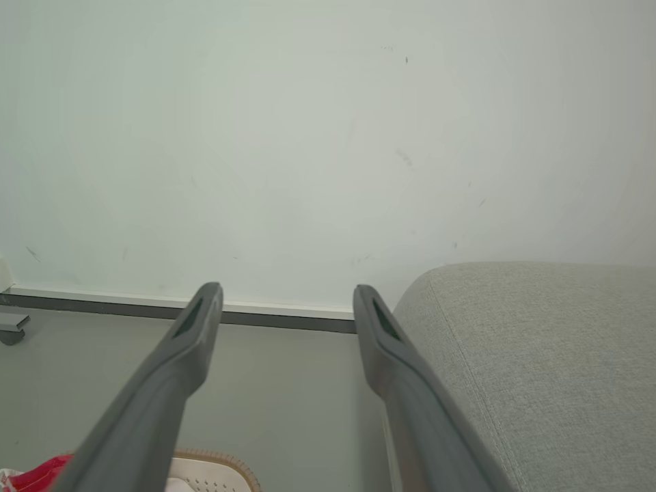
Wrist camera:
In camera coordinates, the spot at pixel (52, 434) has a depth of 526 millimeters.
The direct distance between the spot at pixel (231, 247) and the spot at pixel (52, 434) works out to 499 millimeters.
As for the spot at pixel (231, 247) and the spot at pixel (515, 130), the farther away is the spot at pixel (231, 247).
The camera's distance to the spot at pixel (645, 242) comes out to 712 millimeters.
